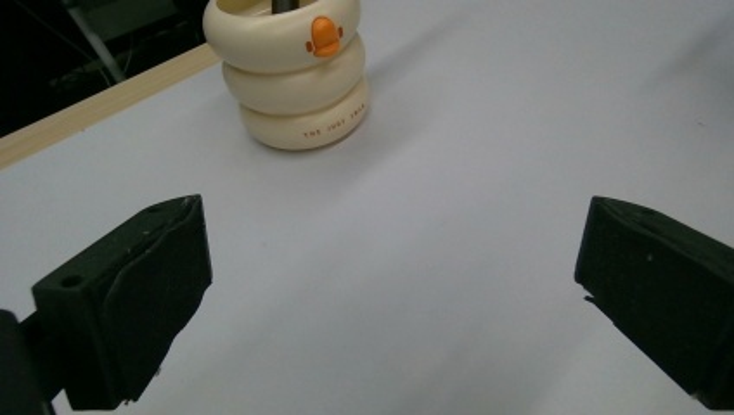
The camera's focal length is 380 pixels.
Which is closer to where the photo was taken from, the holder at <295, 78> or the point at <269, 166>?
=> The holder at <295, 78>.
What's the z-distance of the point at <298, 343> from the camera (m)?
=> Around 0.192 meters.
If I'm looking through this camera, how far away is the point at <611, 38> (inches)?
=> Around 13.6 inches.
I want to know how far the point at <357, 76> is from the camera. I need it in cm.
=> Around 26.2 centimeters.
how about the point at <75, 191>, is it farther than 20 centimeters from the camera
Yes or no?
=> Yes.
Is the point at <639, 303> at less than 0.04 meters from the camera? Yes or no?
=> No.
